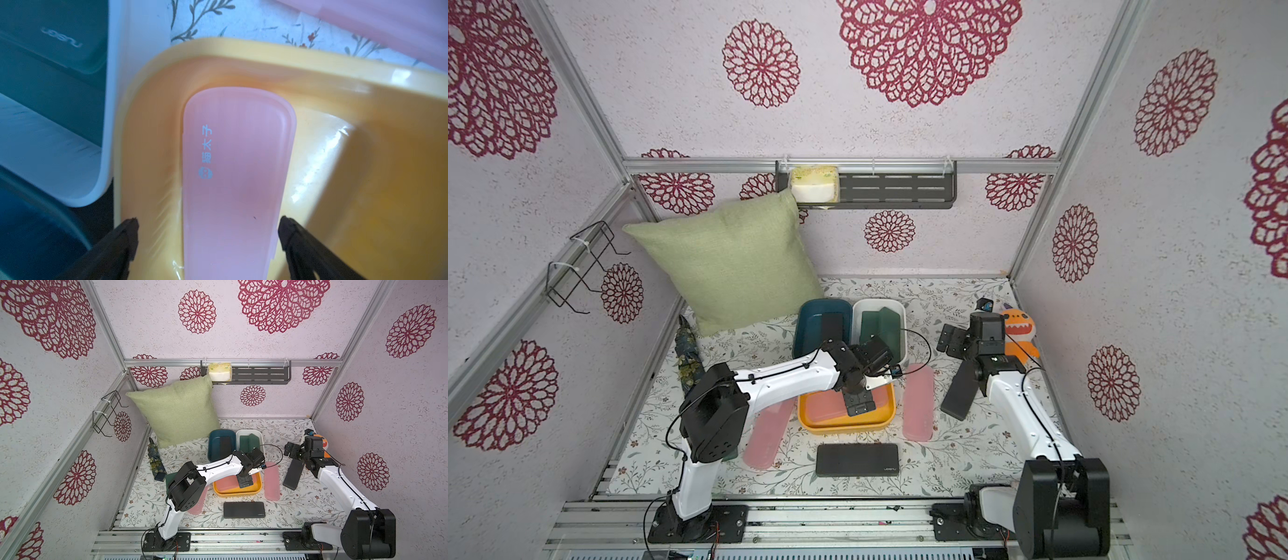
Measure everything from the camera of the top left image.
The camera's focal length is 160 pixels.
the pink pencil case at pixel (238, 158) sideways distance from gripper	Right: 1.8 cm.
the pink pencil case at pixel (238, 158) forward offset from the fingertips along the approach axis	3.3 cm.
